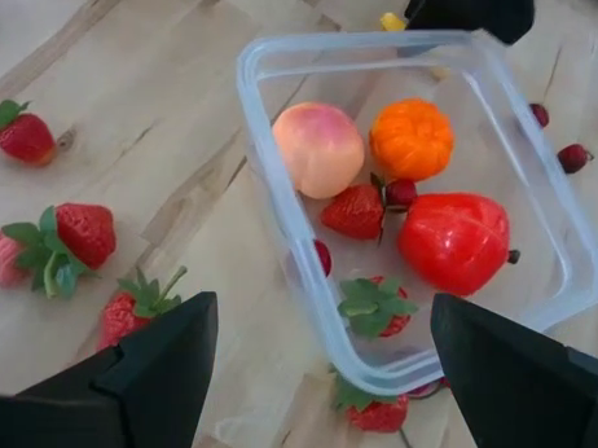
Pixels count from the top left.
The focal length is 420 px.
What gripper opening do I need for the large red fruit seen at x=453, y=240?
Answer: roughly 0.056 m
